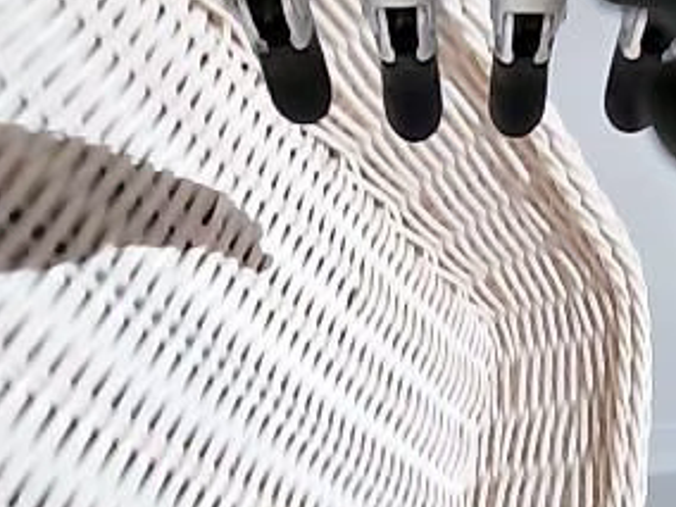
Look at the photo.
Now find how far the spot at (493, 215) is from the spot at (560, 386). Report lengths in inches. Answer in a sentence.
A string stretched from the spot at (560, 386) to the spot at (493, 215) would measure 2.8 in.
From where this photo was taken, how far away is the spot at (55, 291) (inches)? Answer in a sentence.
The range from the camera to the spot at (55, 291) is 6.5 in.
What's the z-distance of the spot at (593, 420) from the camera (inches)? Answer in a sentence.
The scene depth at the spot at (593, 420) is 10.3 in.
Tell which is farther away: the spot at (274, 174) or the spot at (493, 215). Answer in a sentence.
Of the two, the spot at (274, 174) and the spot at (493, 215), the farther is the spot at (493, 215).
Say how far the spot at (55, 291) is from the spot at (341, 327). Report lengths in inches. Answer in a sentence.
The spot at (55, 291) and the spot at (341, 327) are 4.0 in apart.
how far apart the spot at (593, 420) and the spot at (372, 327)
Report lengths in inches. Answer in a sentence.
distance from the spot at (593, 420) to the spot at (372, 327) is roughly 3.6 in
